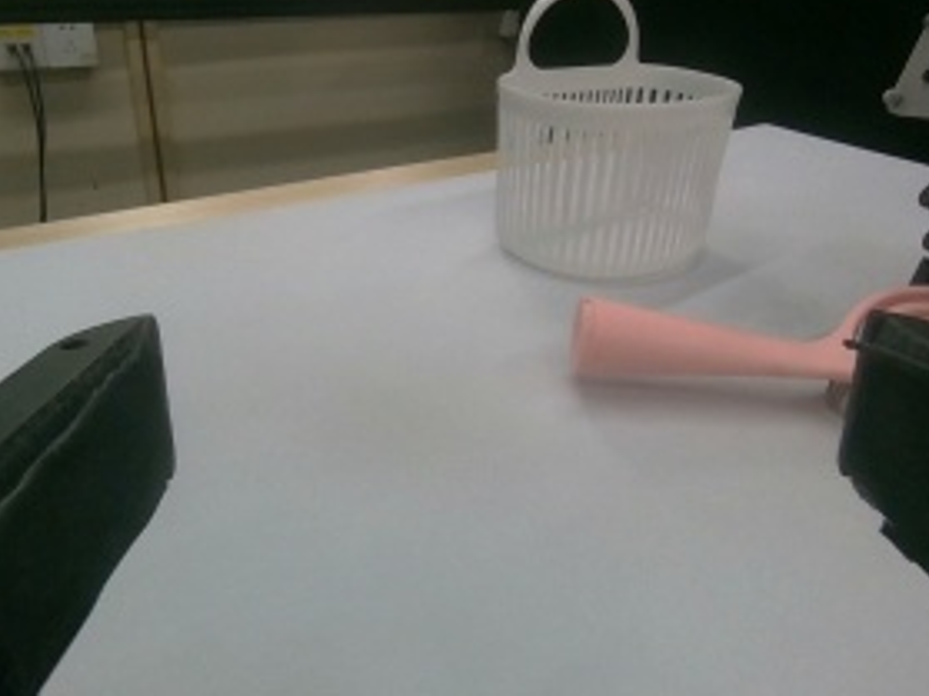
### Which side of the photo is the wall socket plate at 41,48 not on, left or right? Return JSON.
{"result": "right"}

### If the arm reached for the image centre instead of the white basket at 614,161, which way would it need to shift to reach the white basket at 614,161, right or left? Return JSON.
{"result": "right"}

